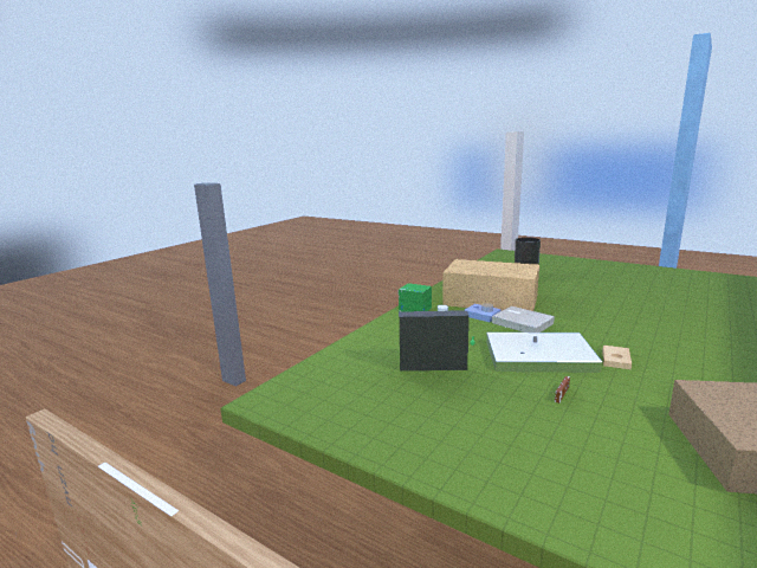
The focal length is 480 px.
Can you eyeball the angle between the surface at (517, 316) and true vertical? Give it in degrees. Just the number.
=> 88
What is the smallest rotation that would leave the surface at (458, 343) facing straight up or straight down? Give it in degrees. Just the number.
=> 90
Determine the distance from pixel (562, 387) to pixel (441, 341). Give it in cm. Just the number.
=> 21
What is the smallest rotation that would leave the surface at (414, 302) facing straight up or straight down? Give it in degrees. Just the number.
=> 90
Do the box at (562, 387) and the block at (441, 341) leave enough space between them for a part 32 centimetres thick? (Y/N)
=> N
